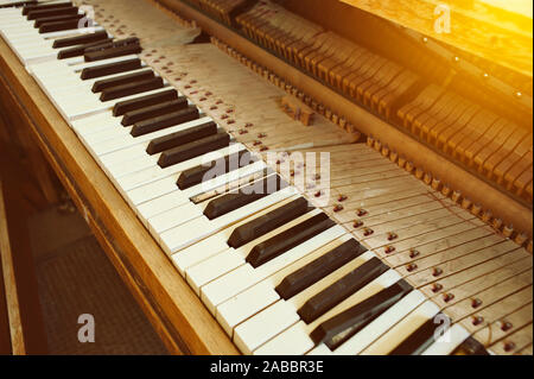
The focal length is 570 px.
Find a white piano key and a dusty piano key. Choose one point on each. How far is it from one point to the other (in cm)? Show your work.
White piano key: at (269, 284), depth: about 45.0 cm
Dusty piano key: at (291, 326), depth: about 42.5 cm
Gap across the image: about 3.1 cm
Depth gap = 45.0 - 42.5 = 2.5 cm
Straight-line distance = sqrt(gap across the image^2 + depth gap^2) = sqrt(3.1^2 + 2.5^2) = 4.0 cm
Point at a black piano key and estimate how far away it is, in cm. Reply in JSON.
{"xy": [358, 316], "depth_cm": 42.5}
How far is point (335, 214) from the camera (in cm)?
50.5
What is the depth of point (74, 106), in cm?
62.3
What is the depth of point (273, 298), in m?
0.441
